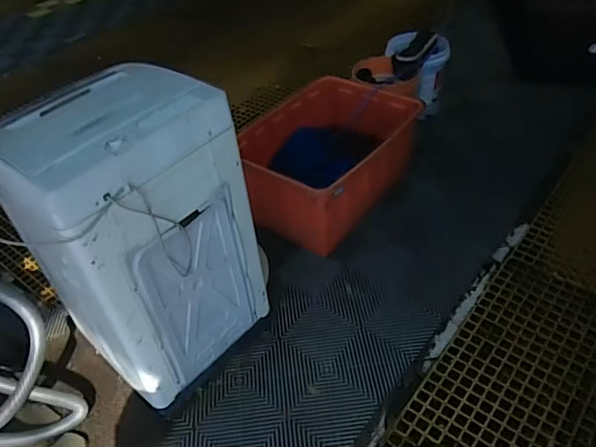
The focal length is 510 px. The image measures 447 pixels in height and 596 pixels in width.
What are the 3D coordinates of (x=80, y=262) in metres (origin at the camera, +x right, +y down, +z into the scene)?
(-0.469, 0.083, 1.076)

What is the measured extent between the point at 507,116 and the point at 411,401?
123.3 cm

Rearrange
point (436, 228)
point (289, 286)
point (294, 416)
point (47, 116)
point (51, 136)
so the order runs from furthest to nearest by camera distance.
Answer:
point (436, 228)
point (289, 286)
point (294, 416)
point (47, 116)
point (51, 136)

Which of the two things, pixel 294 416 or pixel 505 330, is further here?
pixel 505 330

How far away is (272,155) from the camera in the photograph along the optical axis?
2228mm

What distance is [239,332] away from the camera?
1.60 m

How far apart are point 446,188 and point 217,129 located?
1.23 metres

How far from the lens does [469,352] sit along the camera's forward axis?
5.366 feet

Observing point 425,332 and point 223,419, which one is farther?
point 425,332

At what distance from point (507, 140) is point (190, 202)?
1.45 meters

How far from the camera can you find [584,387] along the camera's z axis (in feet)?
5.06

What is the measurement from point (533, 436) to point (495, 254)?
2.276 feet

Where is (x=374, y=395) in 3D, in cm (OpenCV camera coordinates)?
(22.7, 51.5, 152.8)

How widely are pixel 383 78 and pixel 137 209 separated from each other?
1669 mm

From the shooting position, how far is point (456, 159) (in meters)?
2.14

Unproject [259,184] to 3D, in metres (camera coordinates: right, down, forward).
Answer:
(-0.136, -0.136, 1.781)

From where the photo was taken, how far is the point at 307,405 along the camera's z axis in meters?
1.52

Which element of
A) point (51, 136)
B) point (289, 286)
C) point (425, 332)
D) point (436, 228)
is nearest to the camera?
point (51, 136)

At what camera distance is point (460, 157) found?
7.011ft

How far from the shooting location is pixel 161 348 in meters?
1.36

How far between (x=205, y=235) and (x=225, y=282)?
205mm

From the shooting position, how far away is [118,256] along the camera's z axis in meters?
1.11

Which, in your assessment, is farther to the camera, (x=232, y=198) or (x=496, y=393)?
(x=496, y=393)
